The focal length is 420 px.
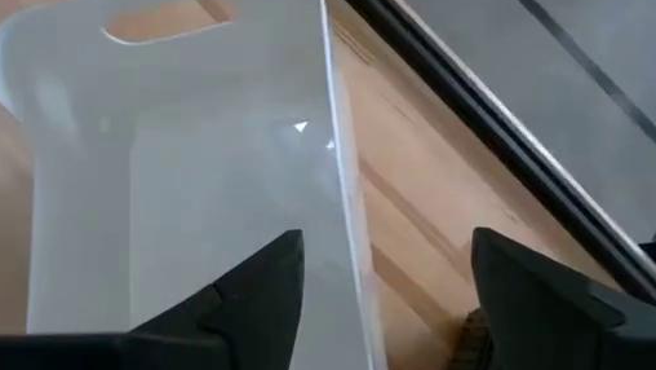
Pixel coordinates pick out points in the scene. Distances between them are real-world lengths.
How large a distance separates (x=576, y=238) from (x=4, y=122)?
413 millimetres

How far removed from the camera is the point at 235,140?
25.8 centimetres

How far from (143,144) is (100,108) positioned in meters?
0.034

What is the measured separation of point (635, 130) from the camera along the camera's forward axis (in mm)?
1636

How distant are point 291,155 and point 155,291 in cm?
11.1

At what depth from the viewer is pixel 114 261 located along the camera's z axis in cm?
24.3

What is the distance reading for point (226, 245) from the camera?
252mm

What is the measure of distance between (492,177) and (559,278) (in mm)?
275

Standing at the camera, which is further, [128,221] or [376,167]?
[376,167]

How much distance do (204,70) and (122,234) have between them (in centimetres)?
10.7

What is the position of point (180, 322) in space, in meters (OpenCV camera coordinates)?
(-0.021, 0.020, 0.061)

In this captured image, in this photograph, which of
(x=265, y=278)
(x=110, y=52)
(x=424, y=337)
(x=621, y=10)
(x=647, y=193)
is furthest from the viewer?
(x=621, y=10)

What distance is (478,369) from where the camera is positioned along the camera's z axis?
23.5 centimetres

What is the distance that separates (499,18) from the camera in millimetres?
1612

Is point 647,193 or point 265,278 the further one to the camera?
point 647,193

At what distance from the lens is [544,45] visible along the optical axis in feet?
5.356

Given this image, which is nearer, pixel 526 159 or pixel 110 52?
pixel 110 52

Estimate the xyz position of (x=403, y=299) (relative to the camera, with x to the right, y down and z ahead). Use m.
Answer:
(0.052, 0.079, 0.286)

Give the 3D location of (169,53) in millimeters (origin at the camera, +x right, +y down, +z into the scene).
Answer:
(-82, -68, 219)

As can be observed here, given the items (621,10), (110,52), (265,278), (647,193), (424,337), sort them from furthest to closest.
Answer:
(621,10) → (647,193) → (424,337) → (110,52) → (265,278)

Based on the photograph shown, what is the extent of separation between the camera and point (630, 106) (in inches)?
65.51

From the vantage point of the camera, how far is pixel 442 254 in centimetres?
30.2

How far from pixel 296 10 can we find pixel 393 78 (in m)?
0.150
